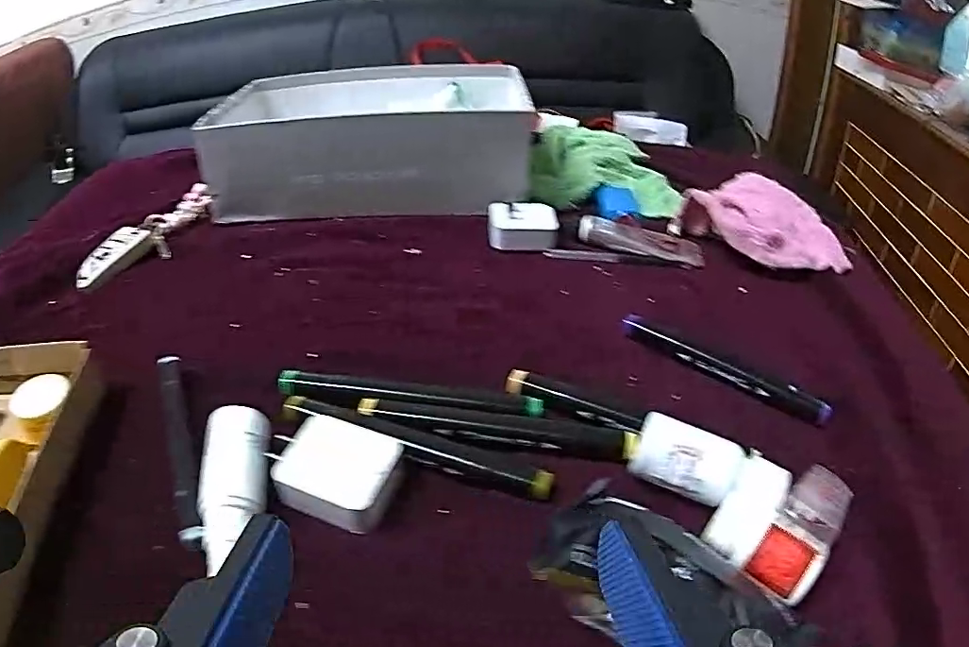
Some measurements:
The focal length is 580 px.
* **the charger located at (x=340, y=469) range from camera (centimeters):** 27
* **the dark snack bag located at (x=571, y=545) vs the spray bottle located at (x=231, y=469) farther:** spray bottle
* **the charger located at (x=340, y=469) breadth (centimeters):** 6
